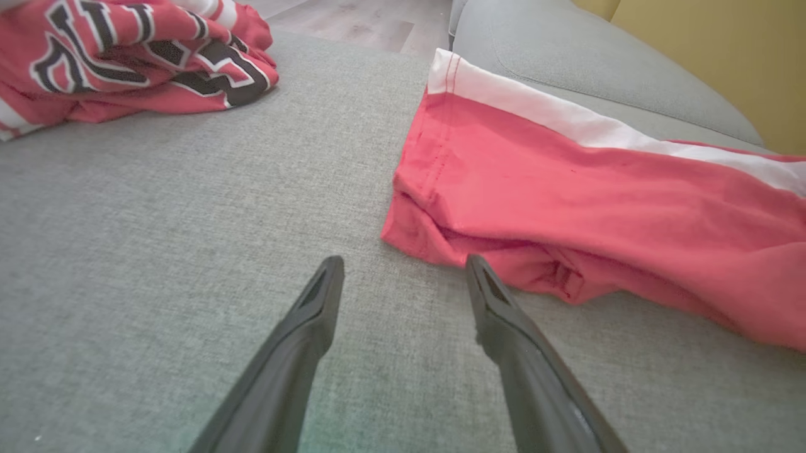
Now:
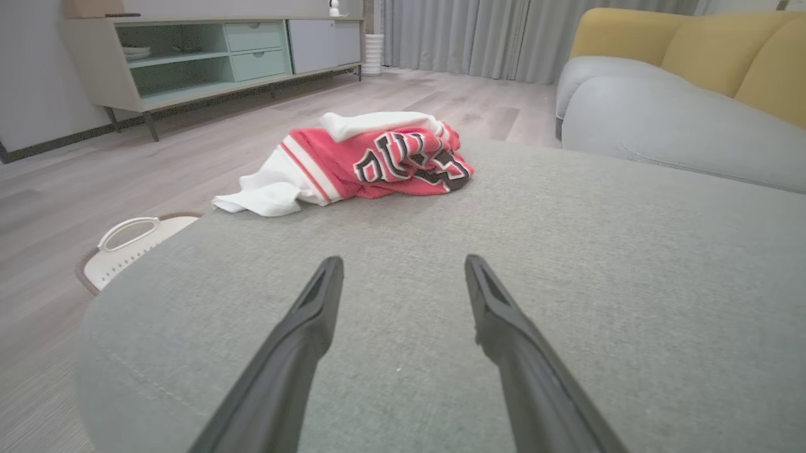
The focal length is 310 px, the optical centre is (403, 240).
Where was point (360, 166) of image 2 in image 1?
[43, 66]
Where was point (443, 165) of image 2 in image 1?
[213, 63]
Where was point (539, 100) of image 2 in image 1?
[435, 15]
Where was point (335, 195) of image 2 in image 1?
[18, 121]
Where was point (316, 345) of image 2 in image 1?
on the gripper
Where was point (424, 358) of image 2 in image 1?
[86, 410]
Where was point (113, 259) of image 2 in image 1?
out of view
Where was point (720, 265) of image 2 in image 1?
hidden
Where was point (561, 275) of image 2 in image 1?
[360, 229]
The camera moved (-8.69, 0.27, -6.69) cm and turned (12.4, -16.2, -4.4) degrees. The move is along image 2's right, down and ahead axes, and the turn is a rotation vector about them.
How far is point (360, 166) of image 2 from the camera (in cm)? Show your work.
Same point in image 1: (43, 66)
Lens distortion: too large to triangulate
Estimated depth ≈ 26.3 cm
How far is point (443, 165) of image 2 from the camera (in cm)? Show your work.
Same point in image 1: (213, 63)
Lens distortion: small
Without the rotation = (213, 63) rotated by (-12.4, 16.2, 4.4) degrees = (338, 149)
Disparity in x = 338 − 443 = -105 px
Pixels from centre = 338 − 403 = -65 px
Depth = (focal length × move right − pixels from centre × move ahead) ÷ disparity = (310 × (-8.69) − (-65) × (-6.69)) ÷ (-105) = (-2693.9 − 434.85) ÷ (-105) = -3128.75 ÷ (-105) = 29.8 cm
